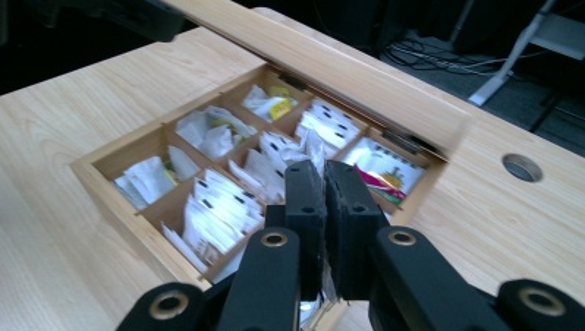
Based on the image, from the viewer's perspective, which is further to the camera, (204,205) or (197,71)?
(197,71)

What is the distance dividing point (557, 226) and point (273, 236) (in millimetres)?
406

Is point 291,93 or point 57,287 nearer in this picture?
point 57,287

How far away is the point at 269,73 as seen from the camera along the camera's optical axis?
36.6 centimetres

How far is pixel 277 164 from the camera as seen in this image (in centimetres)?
27.2

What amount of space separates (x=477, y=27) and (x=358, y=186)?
7.458 feet

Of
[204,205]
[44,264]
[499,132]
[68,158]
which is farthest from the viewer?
[499,132]

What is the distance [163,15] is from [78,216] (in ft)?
0.729

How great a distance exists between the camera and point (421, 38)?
2094 millimetres

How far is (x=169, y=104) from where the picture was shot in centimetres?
42.3

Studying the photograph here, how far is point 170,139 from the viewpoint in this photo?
29.2 cm

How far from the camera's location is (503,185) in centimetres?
38.0

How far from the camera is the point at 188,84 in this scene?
0.456 meters

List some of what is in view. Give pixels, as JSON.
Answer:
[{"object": "lid", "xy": [313, 63]}]

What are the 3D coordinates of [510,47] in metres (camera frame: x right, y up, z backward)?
(1.297, 0.701, -1.871)

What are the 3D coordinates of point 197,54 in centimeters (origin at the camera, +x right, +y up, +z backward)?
(-15.3, 17.8, -51.1)

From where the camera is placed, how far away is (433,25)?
6.836 feet

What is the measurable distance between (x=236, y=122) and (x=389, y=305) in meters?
0.259
